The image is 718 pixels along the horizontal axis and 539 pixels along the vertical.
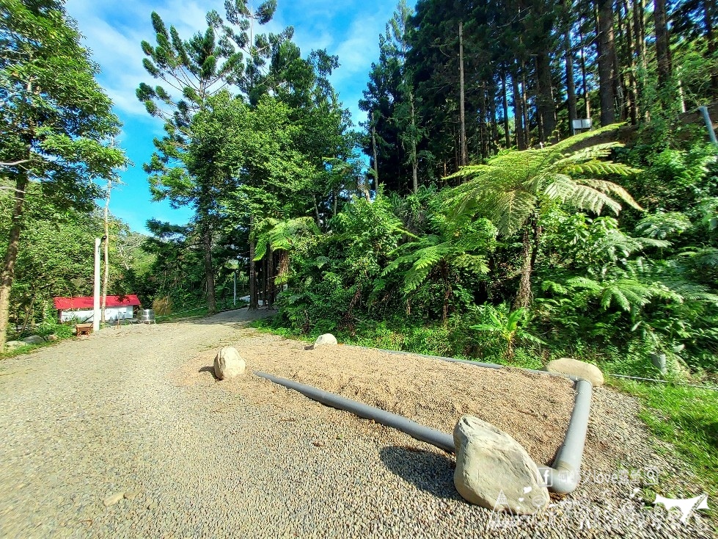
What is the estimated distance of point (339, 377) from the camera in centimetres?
363

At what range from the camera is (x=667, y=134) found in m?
6.29

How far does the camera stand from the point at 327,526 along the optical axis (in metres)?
1.59

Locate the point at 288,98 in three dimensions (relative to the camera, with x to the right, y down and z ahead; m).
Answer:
(-3.78, -9.15, 15.80)

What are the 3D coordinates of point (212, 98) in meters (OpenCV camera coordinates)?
(-6.85, -7.99, 13.75)

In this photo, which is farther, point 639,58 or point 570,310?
point 639,58

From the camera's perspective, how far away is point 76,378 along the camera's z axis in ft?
16.8

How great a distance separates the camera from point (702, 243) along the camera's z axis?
4.41 m

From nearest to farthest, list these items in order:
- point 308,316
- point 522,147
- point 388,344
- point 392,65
point 388,344 < point 308,316 < point 522,147 < point 392,65

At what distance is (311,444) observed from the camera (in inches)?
95.0

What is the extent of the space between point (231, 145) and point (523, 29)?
1116 cm

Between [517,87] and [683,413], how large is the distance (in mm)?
13758

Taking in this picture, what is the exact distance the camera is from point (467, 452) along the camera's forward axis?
1705 millimetres

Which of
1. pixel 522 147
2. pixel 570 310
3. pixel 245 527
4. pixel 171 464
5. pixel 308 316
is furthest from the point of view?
pixel 522 147

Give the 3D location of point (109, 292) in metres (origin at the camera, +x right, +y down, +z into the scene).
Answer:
(-16.86, 1.56, 19.92)

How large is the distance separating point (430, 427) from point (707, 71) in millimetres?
10507

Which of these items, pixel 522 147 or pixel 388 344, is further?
pixel 522 147

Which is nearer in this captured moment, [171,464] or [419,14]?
[171,464]

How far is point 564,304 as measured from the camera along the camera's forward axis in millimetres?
4367

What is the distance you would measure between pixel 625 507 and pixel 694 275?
4.04 metres

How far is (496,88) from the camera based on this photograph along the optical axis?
499 inches

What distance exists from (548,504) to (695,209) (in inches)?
229

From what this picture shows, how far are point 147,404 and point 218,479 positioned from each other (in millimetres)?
2282
